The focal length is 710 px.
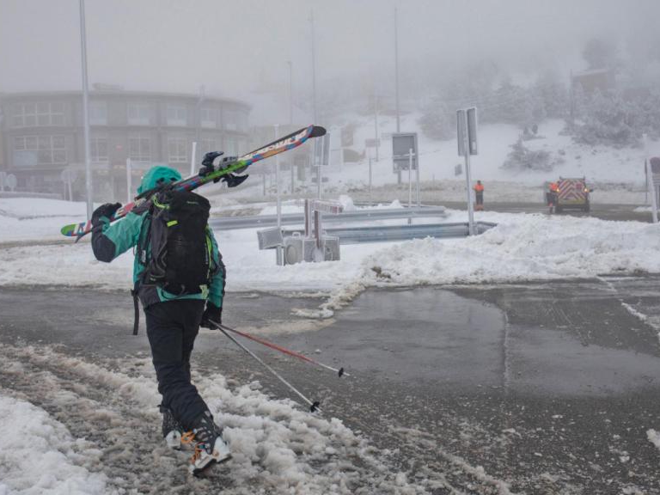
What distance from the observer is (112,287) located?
12269 millimetres

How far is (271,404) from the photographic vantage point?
5354 millimetres

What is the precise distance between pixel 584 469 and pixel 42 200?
44.1 m

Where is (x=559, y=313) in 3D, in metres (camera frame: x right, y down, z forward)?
(2.99, 0.86, 9.03)

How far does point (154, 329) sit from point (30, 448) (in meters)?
1.05

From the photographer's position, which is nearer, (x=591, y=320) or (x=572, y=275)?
(x=591, y=320)

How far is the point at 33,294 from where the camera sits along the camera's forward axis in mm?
11629

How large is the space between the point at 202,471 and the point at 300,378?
230 centimetres

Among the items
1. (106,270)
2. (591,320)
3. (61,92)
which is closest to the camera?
(591,320)

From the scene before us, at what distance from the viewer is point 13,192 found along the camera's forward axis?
4650cm

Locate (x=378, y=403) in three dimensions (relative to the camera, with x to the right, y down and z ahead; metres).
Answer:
(0.38, 1.22, 5.53)

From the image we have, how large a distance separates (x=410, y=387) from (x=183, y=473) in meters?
2.37

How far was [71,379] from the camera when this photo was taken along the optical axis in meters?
6.25

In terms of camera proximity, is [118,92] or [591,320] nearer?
[591,320]

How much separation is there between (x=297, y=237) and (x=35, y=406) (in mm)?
9150

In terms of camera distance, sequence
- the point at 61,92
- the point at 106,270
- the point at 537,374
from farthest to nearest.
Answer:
the point at 61,92 > the point at 106,270 > the point at 537,374

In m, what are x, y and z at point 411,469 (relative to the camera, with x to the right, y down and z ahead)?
(0.48, 1.32, 4.18)

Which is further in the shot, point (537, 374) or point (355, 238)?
point (355, 238)

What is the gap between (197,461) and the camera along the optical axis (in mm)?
4009

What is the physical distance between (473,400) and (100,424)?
9.14 feet

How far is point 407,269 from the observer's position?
12.5 metres

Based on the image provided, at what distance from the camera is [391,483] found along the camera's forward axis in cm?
398

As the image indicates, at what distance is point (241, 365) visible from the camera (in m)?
6.70
